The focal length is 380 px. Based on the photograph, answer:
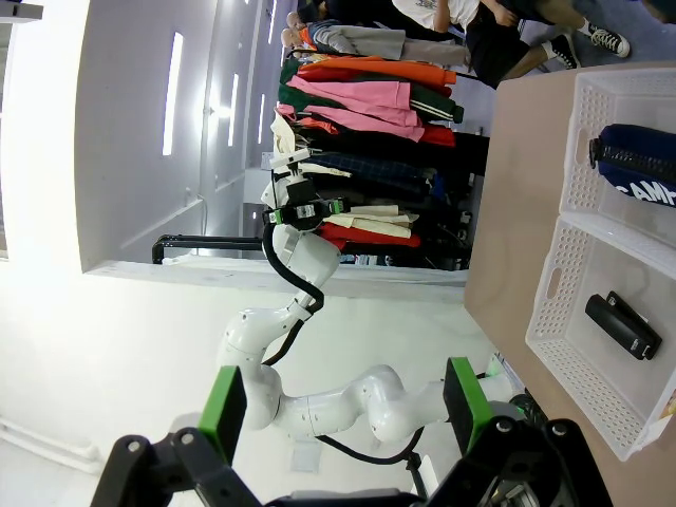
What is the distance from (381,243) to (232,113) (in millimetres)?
3150

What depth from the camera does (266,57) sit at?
5272 millimetres

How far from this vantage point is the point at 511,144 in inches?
30.19

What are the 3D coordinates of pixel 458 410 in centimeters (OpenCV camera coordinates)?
(3.9, 5.0, 11.6)

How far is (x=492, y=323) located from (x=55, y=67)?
7.349ft

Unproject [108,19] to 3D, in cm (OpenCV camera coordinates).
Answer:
(-129.7, -134.3, 154.5)

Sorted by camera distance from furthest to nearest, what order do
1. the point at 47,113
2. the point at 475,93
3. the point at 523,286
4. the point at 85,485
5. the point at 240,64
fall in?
the point at 240,64, the point at 475,93, the point at 85,485, the point at 47,113, the point at 523,286

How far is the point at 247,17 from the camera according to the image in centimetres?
425.4

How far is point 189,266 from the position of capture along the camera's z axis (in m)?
2.038

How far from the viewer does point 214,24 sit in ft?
10.581

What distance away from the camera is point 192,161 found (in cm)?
335.0

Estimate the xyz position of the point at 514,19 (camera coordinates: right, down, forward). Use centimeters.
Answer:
(78.2, -107.8, 135.0)

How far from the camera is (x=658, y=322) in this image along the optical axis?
35.4 centimetres

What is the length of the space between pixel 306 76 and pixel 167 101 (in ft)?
4.964

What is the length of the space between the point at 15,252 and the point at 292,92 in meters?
1.840

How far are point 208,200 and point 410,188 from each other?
2.770 metres

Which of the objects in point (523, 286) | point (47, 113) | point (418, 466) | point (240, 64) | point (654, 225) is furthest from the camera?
point (240, 64)

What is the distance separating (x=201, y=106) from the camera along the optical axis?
3347 mm

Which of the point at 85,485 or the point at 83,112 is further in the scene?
the point at 85,485

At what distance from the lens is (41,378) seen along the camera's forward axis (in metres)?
1.824

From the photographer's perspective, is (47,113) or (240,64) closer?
(47,113)

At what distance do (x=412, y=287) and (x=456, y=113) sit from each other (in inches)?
38.43
